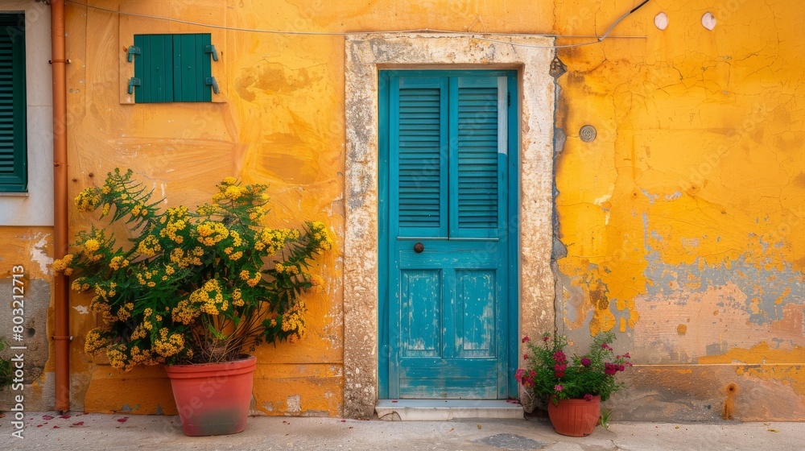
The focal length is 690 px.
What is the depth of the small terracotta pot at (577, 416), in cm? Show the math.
Edges: (548, 414), (600, 414)
Physical span ≈ 33.1 cm
Span in pixels = 600 - 548 = 52 px
Distance = focal length * physical span / span in pixels = 690 * 33.1 / 52 = 439.2 cm
